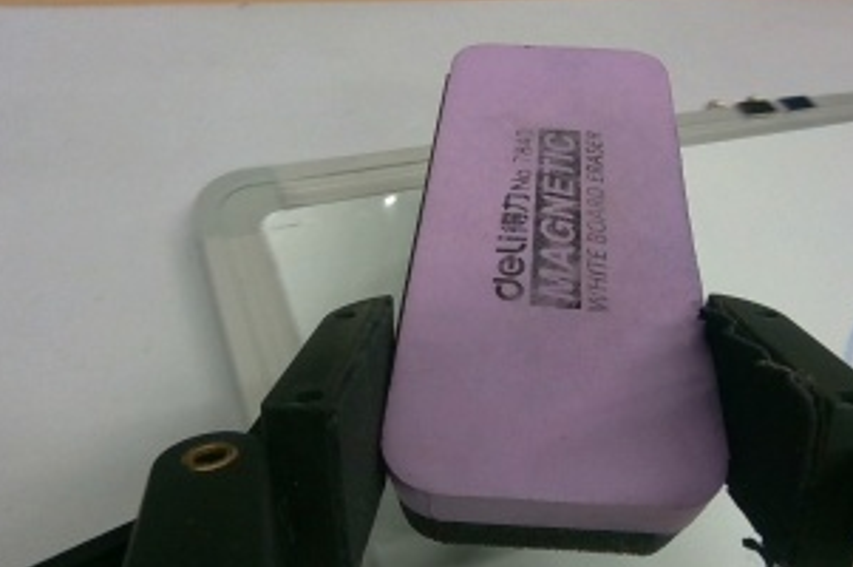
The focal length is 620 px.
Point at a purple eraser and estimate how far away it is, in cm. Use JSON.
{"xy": [554, 423], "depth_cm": 8.6}
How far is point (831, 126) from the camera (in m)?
0.273
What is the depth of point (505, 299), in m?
0.096
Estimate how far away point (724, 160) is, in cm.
24.1
